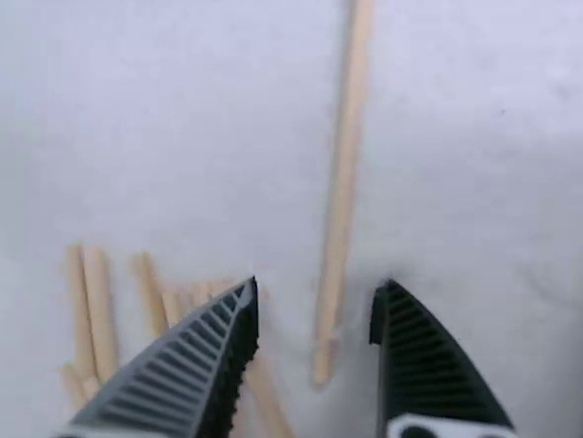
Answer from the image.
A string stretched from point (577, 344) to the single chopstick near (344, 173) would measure 7.5 centimeters.
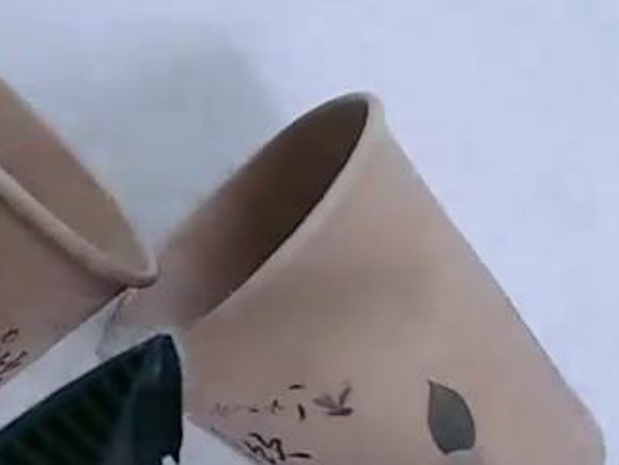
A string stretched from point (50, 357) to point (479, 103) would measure 12.3 centimeters.
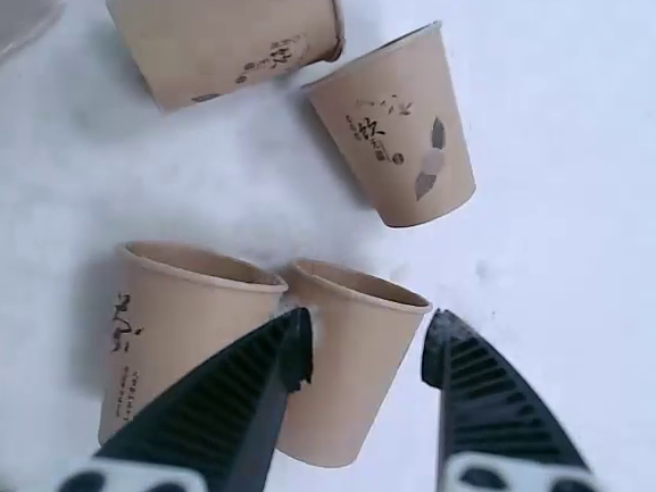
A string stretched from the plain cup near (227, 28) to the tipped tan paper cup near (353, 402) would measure 16.7 centimeters.
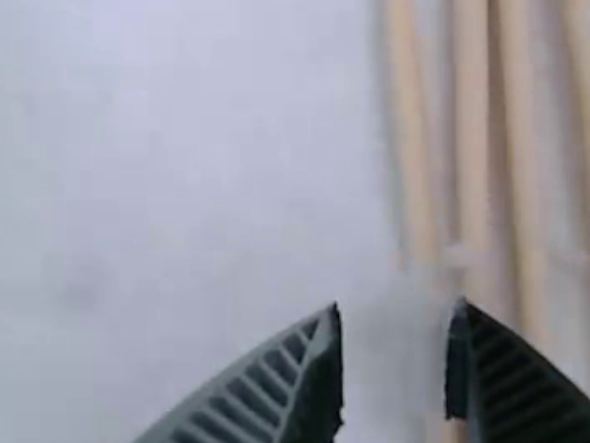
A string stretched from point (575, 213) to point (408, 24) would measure 4.4 centimeters.
